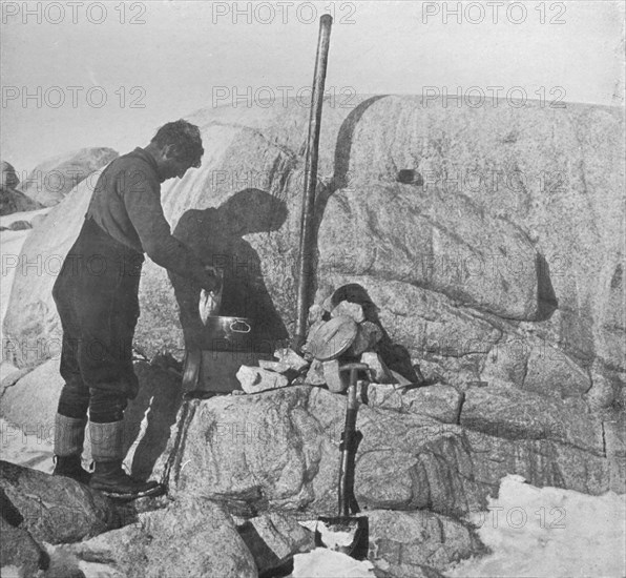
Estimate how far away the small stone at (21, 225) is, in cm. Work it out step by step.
Edges: (7, 226), (31, 224)
Real size ~ 24.9 cm
Size in pixels = sqrt((31 - 7)**2 + (226 - 224)**2) = 24 px
Focal length ~ 820 px
Distance = focal length * real size / size in pixels = 820 * 24.9 / 24 = 850.8 cm
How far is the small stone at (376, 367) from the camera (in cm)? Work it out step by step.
Edges: (366, 352), (385, 384)
Real size ~ 30.5 cm
Size in pixels = sqrt((385 - 366)**2 + (384 - 352)**2) = 37 px
Distance = focal length * real size / size in pixels = 820 * 30.5 / 37 = 675.9 cm
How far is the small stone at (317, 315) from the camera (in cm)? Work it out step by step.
Edges: (314, 304), (314, 324)
Real size ~ 17.8 cm
Size in pixels = 324 - 304 = 20 px
Distance = focal length * real size / size in pixels = 820 * 17.8 / 20 = 729.8 cm
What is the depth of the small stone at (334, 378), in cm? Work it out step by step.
Edges: (335, 359), (335, 393)
Real size ~ 27.0 cm
Size in pixels = 393 - 359 = 34 px
Distance = focal length * real size / size in pixels = 820 * 27.0 / 34 = 651.2 cm
